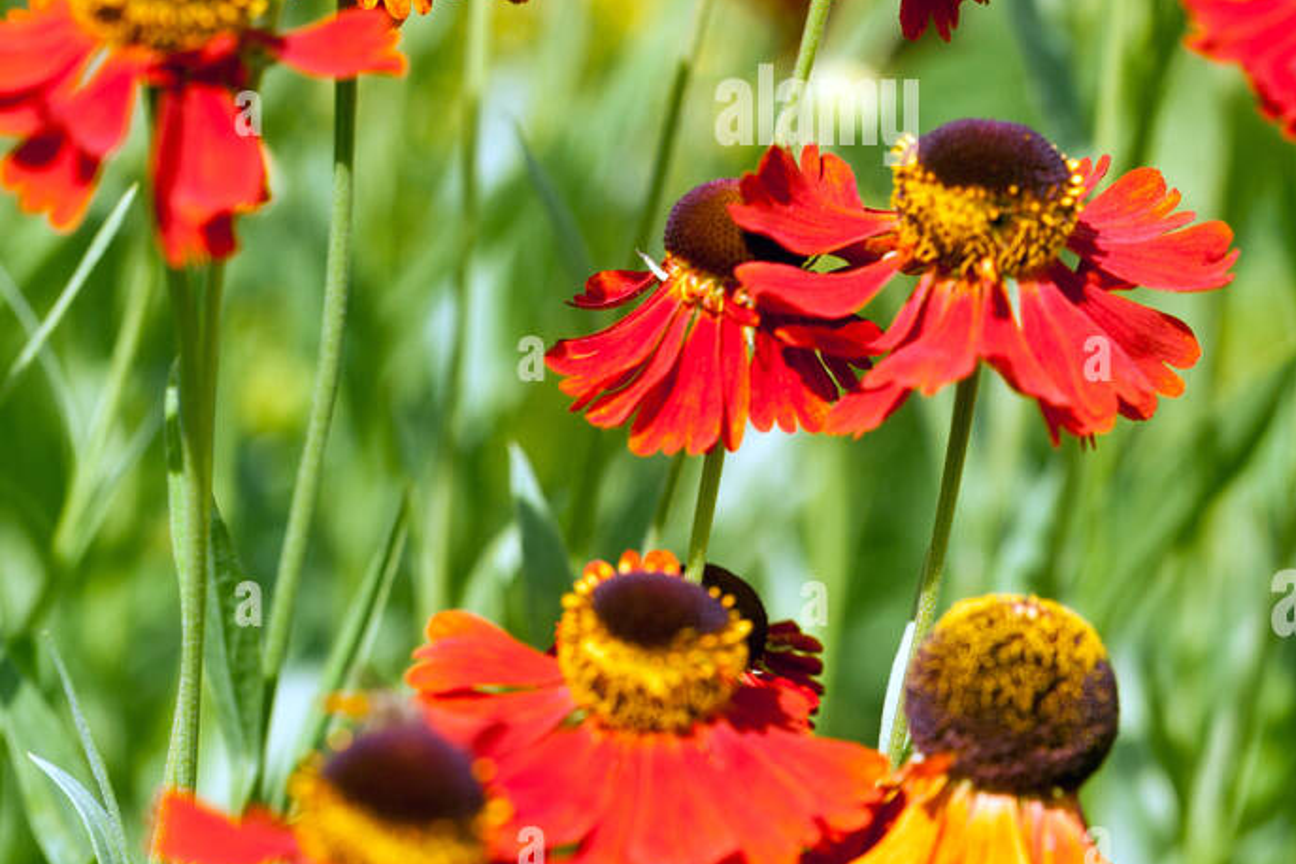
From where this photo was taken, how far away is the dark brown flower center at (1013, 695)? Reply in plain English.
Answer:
The camera depth at the dark brown flower center at (1013, 695) is 38.7 cm.
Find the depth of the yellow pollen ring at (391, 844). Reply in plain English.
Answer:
Along the camera's viewing axis, the yellow pollen ring at (391, 844) is 34.4 cm out.
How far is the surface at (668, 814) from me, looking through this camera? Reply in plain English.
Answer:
As far as I can tell, the surface at (668, 814) is 37.2 cm from the camera.
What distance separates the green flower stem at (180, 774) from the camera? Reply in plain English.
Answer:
Looking through the camera, the green flower stem at (180, 774) is about 39.7 cm away.
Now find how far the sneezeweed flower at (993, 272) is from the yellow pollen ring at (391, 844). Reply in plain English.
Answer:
A straight line from the yellow pollen ring at (391, 844) to the sneezeweed flower at (993, 272) would be 10.4 cm long.
